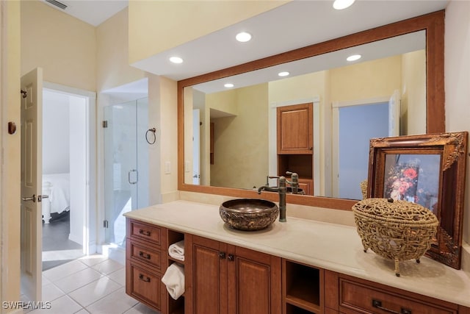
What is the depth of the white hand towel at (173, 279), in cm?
148.8
